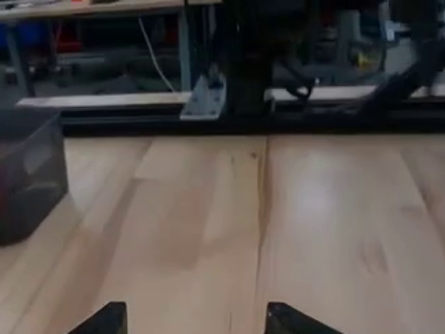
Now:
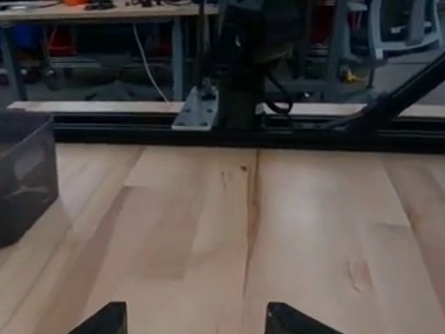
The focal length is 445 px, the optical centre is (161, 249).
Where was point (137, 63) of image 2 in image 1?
[144, 56]
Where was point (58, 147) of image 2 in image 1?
[66, 141]
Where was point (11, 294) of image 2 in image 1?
[24, 290]
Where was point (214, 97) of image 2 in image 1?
[221, 86]
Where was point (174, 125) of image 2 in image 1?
[182, 115]
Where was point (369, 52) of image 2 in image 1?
[380, 33]
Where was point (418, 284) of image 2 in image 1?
[434, 266]
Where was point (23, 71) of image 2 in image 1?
[31, 69]
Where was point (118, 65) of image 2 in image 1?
[125, 58]
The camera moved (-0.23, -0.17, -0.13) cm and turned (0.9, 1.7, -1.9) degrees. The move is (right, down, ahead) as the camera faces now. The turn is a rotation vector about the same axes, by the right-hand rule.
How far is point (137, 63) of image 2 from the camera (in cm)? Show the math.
In image 1: (144, 56)
Lens distortion: small
With the camera's turn undone = (144, 56) rotated by (-0.9, -1.7, 1.9) degrees = (137, 63)
Disparity in x = 137 - 137 = 0 px, too small to triangulate
Depth: about 300.0 cm
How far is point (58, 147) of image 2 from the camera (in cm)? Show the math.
In image 1: (66, 141)
Lens distortion: small
With the camera's turn undone = (66, 141) rotated by (-0.9, -1.7, 1.9) degrees = (56, 144)
Disparity in y = 144 - 147 = -3 px, too small to triangulate
Depth: about 58.5 cm
